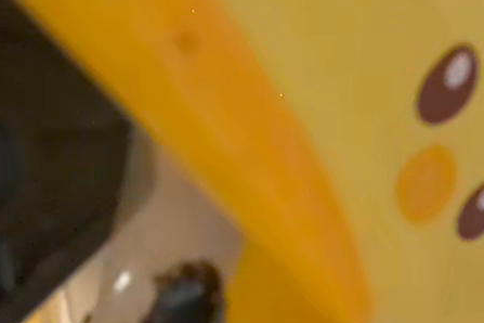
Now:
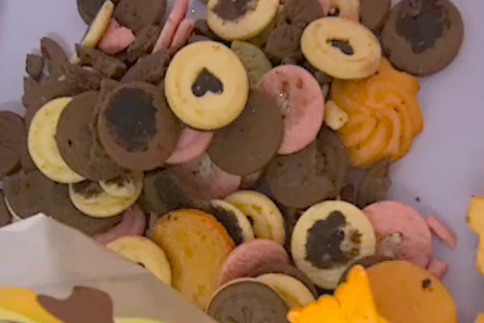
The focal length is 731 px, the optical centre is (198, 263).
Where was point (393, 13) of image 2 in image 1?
out of view
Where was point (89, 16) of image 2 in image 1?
out of view
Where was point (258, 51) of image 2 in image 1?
out of view
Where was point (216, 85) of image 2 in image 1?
out of view
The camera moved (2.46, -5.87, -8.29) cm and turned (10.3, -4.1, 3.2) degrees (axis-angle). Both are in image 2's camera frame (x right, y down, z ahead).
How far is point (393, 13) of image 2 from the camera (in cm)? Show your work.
Match in image 1: out of view, so can't triangulate
Depth ≈ 28.7 cm
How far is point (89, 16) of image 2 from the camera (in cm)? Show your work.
Match in image 1: out of view, so can't triangulate
Depth ≈ 32.6 cm
